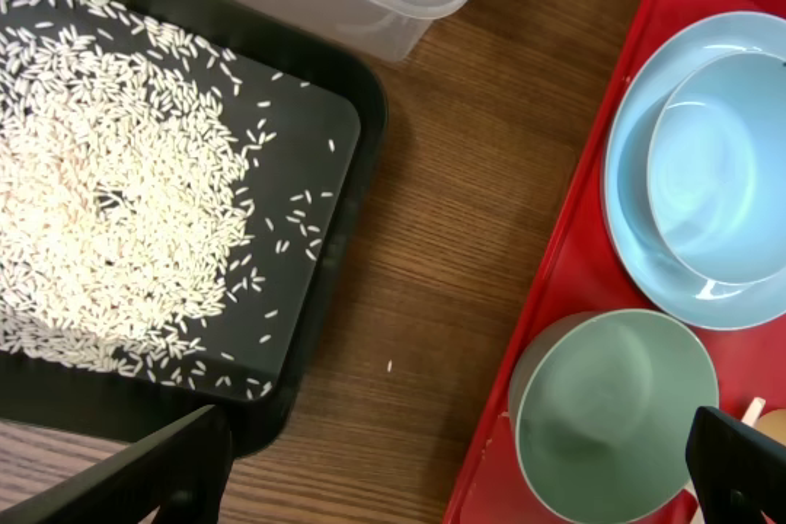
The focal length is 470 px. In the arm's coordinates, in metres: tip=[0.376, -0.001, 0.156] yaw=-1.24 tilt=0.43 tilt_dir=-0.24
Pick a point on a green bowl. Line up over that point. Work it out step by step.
Green bowl: pixel (613, 379)
Spot straight below the gripper: (387, 296)
Error right in the picture ≈ 0.139 m
Error up in the picture ≈ -0.055 m
Picture right, in the arm's axes = (cos(yaw), sin(yaw)) = (cos(-1.24), sin(-1.24)) = (0.325, -0.946)
Picture up, in the arm's axes = (-sin(yaw), cos(yaw)) = (0.946, 0.325)
Move = error right × picture right + error up × picture up = 0.139 × (0.325, -0.946) + (-0.055) × (0.946, 0.325) = (-0.007, -0.149) m
Goal = tip + move = (0.376, -0.001) + (-0.007, -0.149) = (0.369, -0.150) m
Distance to move = √((-0.007)² + (-0.149)²) = 0.149 m
Already lined up (within 0.02 m)? 0.149 ≥ 0.02, so no
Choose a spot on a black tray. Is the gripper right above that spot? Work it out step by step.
Black tray: pixel (99, 405)
Spot straight below the gripper: (387, 296)
Error right in the picture ≈ -0.131 m
Error up in the picture ≈ -0.043 m
Picture right, in the arm's axes = (cos(yaw), sin(yaw)) = (cos(-1.24), sin(-1.24)) = (0.325, -0.946)
Picture up, in the arm's axes = (-sin(yaw), cos(yaw)) = (0.946, 0.325)
Move = error right × picture right + error up × picture up = -0.131 × (0.325, -0.946) + (-0.043) × (0.946, 0.325) = (-0.083, 0.110) m
Goal = tip + move = (0.376, -0.001) + (-0.083, 0.110) = (0.293, 0.109) m
Distance to move = √((-0.083)² + 0.110²) = 0.138 m
Lined up (within 0.02 m)? 0.138 ≥ 0.02, so no
